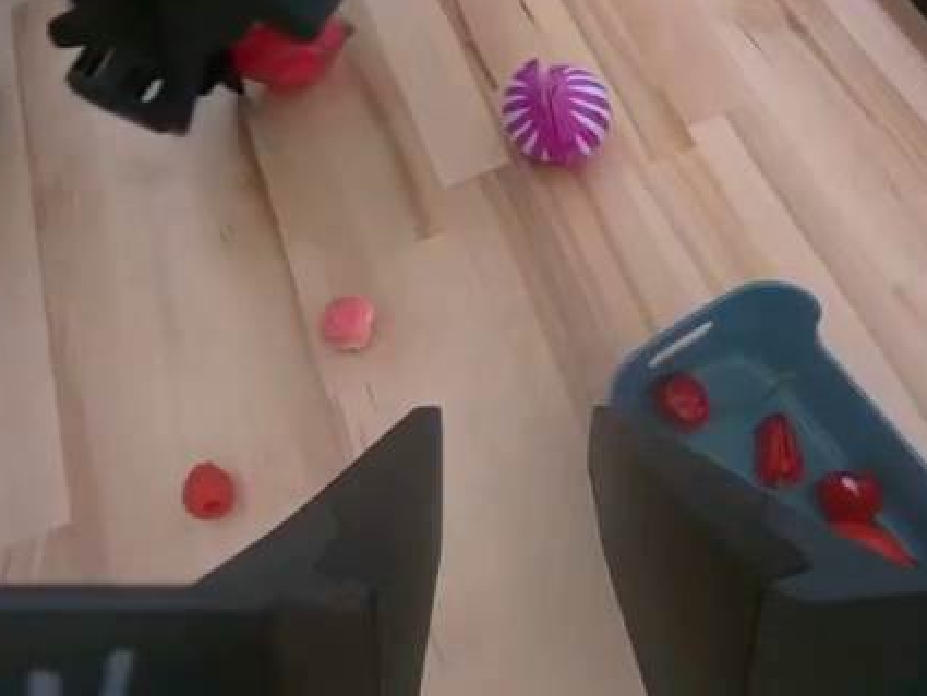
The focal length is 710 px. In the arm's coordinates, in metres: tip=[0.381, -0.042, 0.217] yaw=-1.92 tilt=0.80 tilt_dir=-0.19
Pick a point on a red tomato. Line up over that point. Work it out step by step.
Red tomato: pixel (849, 489)
Going straight down, the gripper lands at: (564, 558)
Offset right in the picture ≈ 0.120 m
Offset up in the picture ≈ 0.024 m
Picture right, in the arm's axes = (cos(yaw), sin(yaw)) = (cos(-1.92), sin(-1.92)) = (-0.342, -0.940)
Picture up, in the arm's axes = (-sin(yaw), cos(yaw)) = (0.940, -0.342)
Move = offset right * picture right + offset up * picture up = 0.120 * (-0.342, -0.940) + 0.024 * (0.940, -0.342) = (-0.018, -0.121) m
Goal = tip + move = (0.381, -0.042) + (-0.018, -0.121) = (0.363, -0.163) m
Length of the move = sqrt((-0.018)^2 + (-0.121)^2) = 0.122 m
Lined up already (within 0.02 m)? 0.122 >= 0.02, so no
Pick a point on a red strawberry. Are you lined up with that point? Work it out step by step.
Red strawberry: pixel (210, 481)
Going straight down, the gripper lands at: (564, 558)
Offset right in the picture ≈ -0.161 m
Offset up in the picture ≈ 0.034 m
Picture right, in the arm's axes = (cos(yaw), sin(yaw)) = (cos(-1.92), sin(-1.92)) = (-0.342, -0.940)
Picture up, in the arm's axes = (-sin(yaw), cos(yaw)) = (0.940, -0.342)
Move = offset right * picture right + offset up * picture up = -0.161 * (-0.342, -0.940) + 0.034 * (0.940, -0.342) = (0.087, 0.140) m
Goal = tip + move = (0.381, -0.042) + (0.087, 0.140) = (0.468, 0.098) m
Length of the move = sqrt(0.087^2 + 0.140^2) = 0.165 m
Lined up (within 0.02 m)? 0.165 >= 0.02, so no
